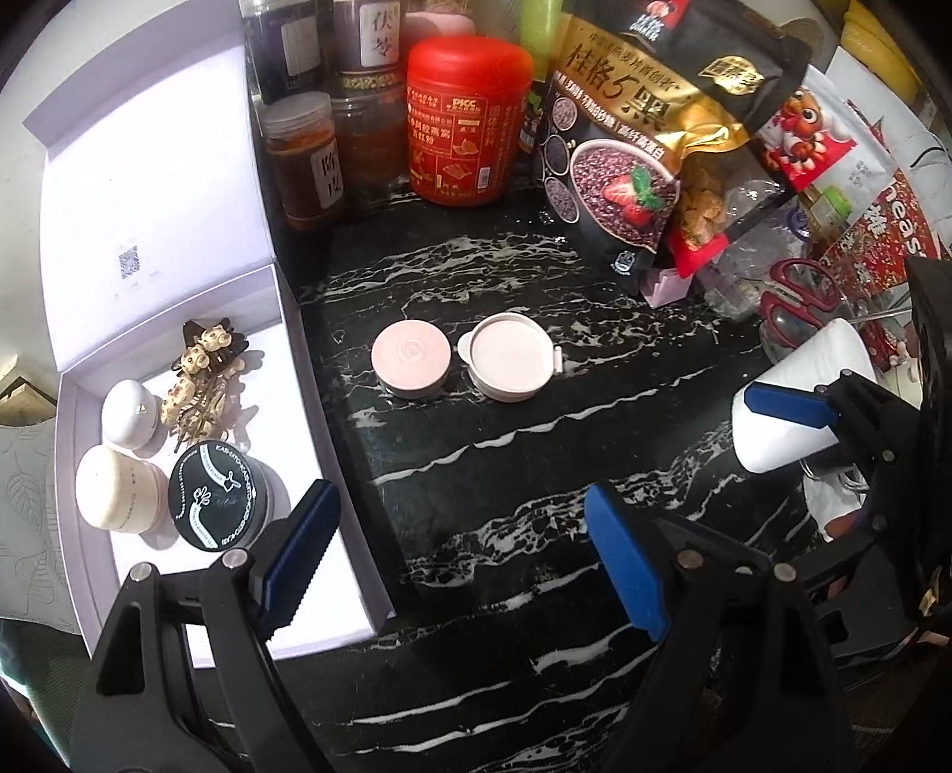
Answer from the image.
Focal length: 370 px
Prompt: Seen from the camera, which direction should I sweep my arm to get from the pink round compact at pixel column 411, row 352 over to the box lid at pixel column 183, row 229: left or right?
Response: Left.

Prompt: To drag the pink round compact at pixel column 411, row 352 away from the box lid at pixel column 183, row 229, should I pull it rightward in the picture?
Response: Yes.

Prompt: Suppose the image is rotated 180 degrees. Which of the box lid at pixel column 183, row 229 or the pink round compact at pixel column 411, row 352 would end up nearer the bottom edge?
Response: The box lid.

Prompt: Ranked by vertical place in the image, with rank 1 nearest the top edge, which of the box lid at pixel column 183, row 229 or the pink round compact at pixel column 411, row 352 has the higher-numbered rank?
Response: The pink round compact.

